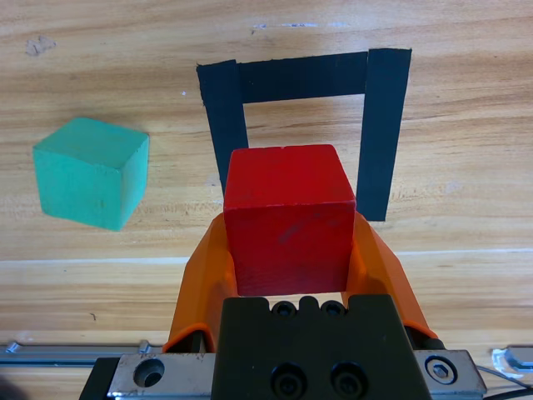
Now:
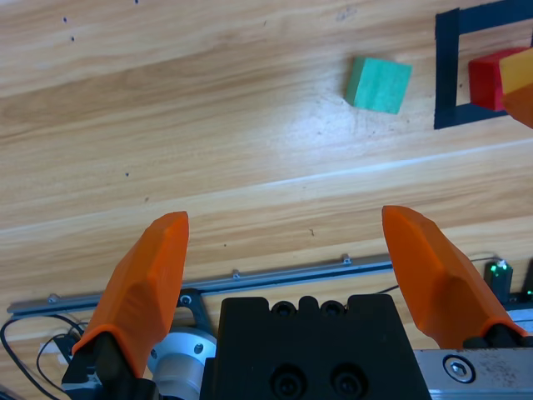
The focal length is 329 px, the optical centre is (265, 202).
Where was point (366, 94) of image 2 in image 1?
[56, 200]
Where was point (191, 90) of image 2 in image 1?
out of view
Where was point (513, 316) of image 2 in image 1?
out of view
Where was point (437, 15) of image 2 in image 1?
[199, 68]
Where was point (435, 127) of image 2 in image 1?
hidden
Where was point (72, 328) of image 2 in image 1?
out of view
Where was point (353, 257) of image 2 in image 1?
[154, 344]
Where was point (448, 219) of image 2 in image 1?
hidden
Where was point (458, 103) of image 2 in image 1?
hidden
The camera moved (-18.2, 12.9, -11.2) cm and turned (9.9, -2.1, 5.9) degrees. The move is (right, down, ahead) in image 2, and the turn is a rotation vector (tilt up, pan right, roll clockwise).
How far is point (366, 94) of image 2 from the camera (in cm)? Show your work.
Match in image 1: (56, 200)
Lens distortion: small
With the camera's turn undone = (56, 200) rotated by (-9.9, 2.1, -5.9) degrees = (73, 278)
Shift in x = 73 - 366 = -293 px
Pixels from centre = 73 - 265 = -192 px
Depth = (focal length * move right - pixels from centre * move ahead) / shift = (329 * (-18.2) - (-192) * (-11.2)) / (-293) = (-5987.8 - 2150.4) / (-293) = -8138.2 / (-293) = 27.8 cm
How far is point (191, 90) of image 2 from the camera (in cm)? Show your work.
Match in image 1: out of view, so can't triangulate
Depth: about 31.9 cm
